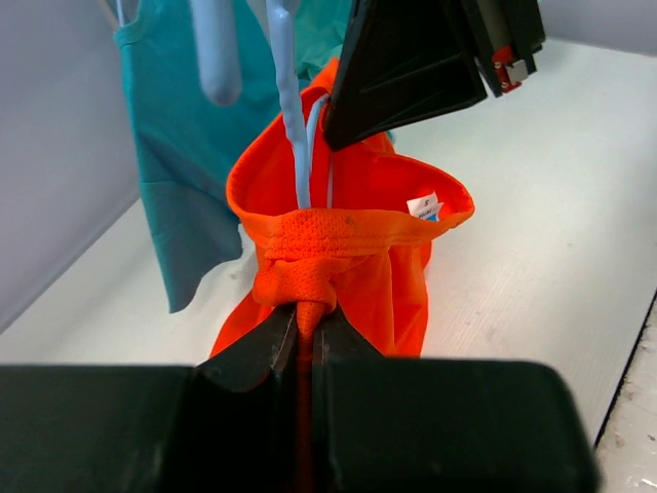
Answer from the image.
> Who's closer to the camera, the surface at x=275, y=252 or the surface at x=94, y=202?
The surface at x=275, y=252
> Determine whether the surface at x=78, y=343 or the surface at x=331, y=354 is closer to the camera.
The surface at x=331, y=354
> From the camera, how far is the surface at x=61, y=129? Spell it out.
Fifty-six centimetres
